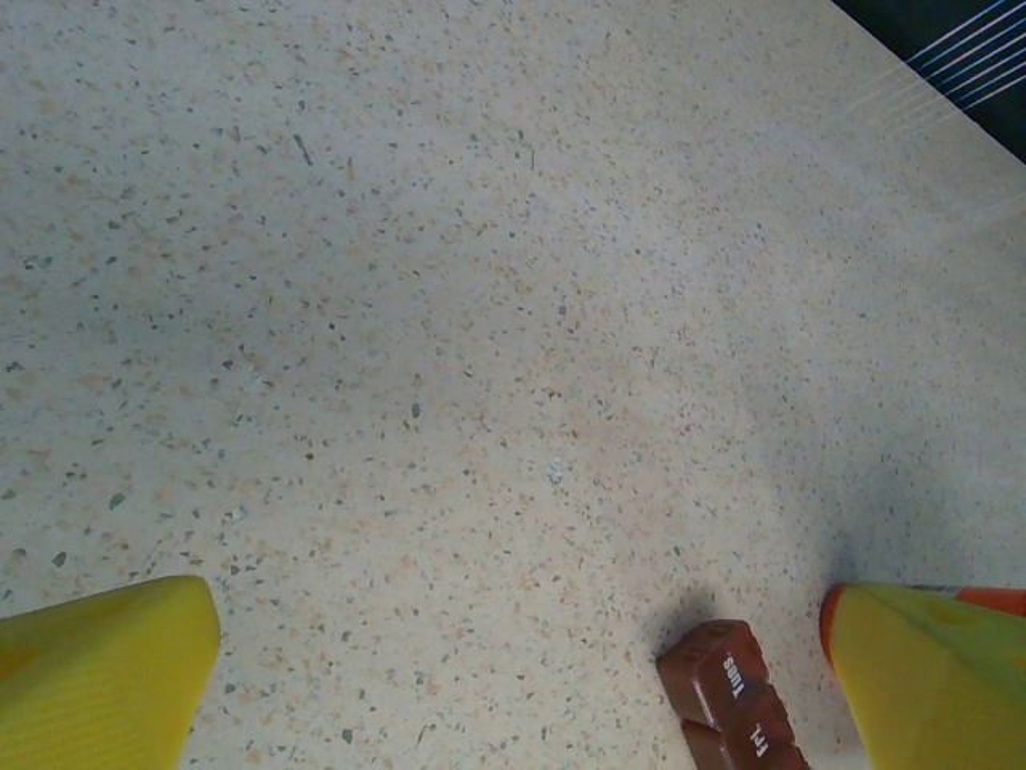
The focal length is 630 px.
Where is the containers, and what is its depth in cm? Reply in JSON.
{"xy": [730, 695], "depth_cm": 24.5}
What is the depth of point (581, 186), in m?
0.298
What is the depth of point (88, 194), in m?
0.184
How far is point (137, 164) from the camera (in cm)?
19.3
